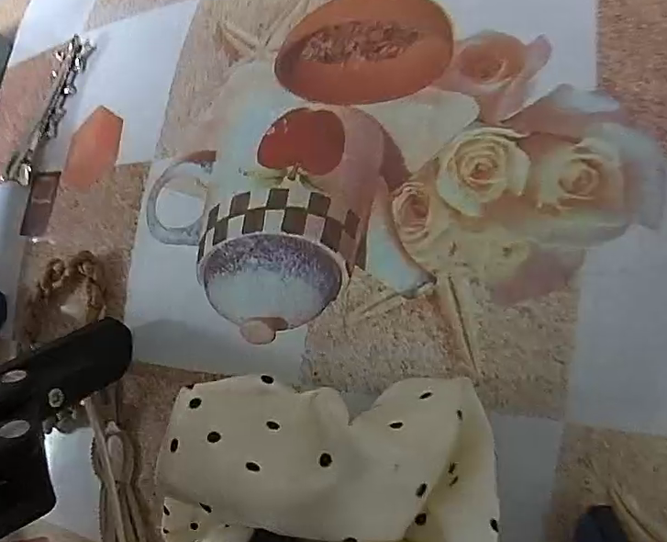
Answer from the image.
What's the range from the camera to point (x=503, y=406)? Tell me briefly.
I'd estimate 122 mm.

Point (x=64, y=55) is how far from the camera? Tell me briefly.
The camera is 213 mm from point (x=64, y=55).

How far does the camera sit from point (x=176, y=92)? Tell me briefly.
Its depth is about 182 mm.

